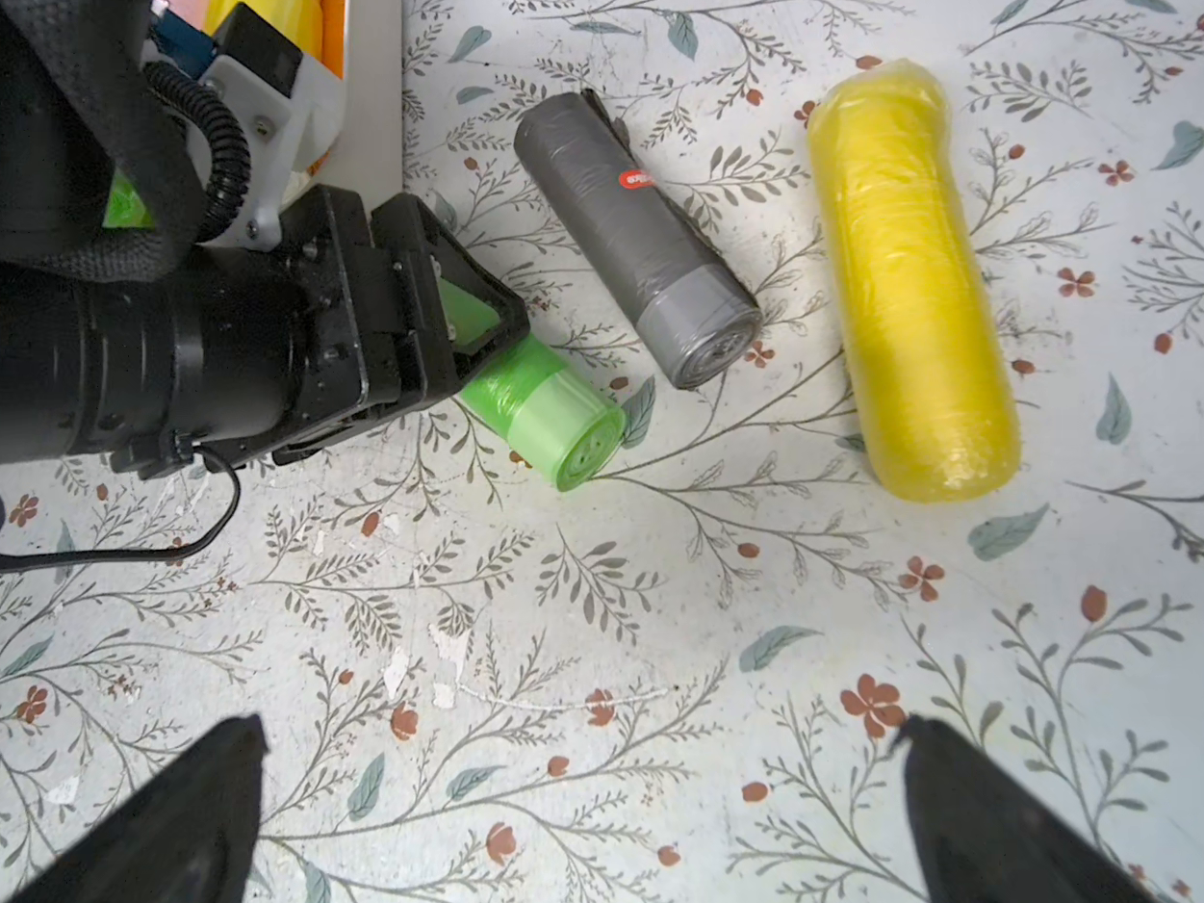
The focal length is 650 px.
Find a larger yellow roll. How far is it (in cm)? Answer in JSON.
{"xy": [913, 292], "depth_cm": 23.6}
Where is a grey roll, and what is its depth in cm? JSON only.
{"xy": [632, 242], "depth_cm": 27.8}
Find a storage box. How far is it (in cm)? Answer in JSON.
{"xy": [372, 73], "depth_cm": 33.6}
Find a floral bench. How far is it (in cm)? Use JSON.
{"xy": [692, 622], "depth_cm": 25.5}
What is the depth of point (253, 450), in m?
0.196
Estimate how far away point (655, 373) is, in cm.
29.5
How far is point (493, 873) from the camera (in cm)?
23.9
